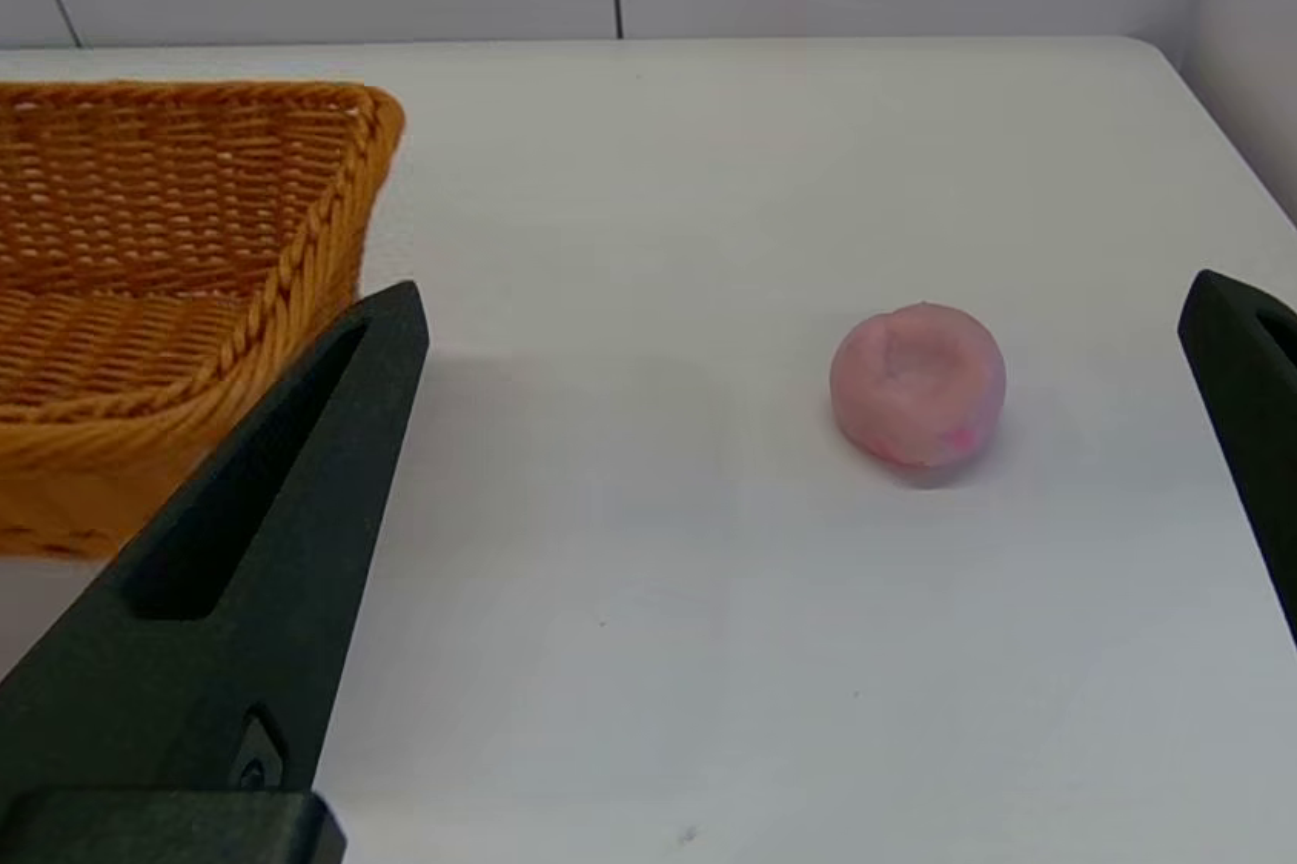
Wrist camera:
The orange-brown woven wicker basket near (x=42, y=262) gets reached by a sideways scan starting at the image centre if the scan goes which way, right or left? left
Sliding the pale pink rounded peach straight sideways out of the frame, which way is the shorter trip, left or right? right
